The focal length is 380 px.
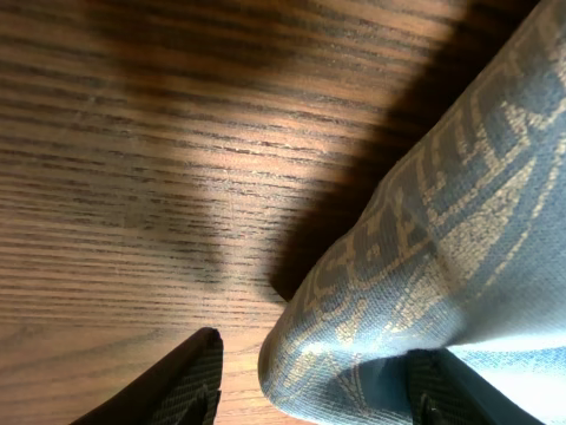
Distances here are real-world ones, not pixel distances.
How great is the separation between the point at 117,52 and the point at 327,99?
3.5cm

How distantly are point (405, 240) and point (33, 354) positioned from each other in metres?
0.114

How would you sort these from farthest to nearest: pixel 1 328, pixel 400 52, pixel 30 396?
pixel 30 396 → pixel 1 328 → pixel 400 52

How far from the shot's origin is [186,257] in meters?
0.096

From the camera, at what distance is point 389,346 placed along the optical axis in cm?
8.6

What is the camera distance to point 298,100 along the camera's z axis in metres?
0.069

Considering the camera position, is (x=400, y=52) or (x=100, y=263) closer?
(x=400, y=52)

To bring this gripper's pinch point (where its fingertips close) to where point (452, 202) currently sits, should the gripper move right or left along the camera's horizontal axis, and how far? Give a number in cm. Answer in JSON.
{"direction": "right", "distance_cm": 2.3}

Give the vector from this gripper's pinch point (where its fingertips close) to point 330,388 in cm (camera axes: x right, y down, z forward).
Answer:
(0.4, 1.0, 0.1)

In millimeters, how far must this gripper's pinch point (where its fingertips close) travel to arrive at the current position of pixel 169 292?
41

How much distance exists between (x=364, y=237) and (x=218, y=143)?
0.035 meters

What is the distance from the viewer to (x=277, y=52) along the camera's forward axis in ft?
0.209

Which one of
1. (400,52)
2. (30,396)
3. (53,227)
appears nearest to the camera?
(400,52)

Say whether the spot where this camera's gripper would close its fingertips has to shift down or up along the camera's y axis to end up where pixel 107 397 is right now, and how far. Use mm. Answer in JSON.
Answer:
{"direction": "down", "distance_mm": 32}

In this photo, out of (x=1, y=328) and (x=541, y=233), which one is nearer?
(x=541, y=233)

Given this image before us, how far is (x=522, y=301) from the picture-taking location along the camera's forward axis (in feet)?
0.257

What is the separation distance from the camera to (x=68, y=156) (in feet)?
0.247

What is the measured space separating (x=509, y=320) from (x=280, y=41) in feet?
0.249

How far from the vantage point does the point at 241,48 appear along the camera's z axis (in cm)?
6.3

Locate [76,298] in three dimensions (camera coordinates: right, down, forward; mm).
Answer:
(-53, 22, 103)

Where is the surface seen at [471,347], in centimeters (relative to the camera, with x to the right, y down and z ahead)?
(4.9, 3.5, 9.6)

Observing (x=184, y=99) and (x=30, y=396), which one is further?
(x=30, y=396)

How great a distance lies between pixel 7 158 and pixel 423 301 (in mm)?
86

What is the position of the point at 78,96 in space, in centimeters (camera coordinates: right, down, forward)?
(-3.4, -2.0, 6.8)

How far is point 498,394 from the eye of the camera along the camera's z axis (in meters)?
0.060

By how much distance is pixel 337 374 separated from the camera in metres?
0.093
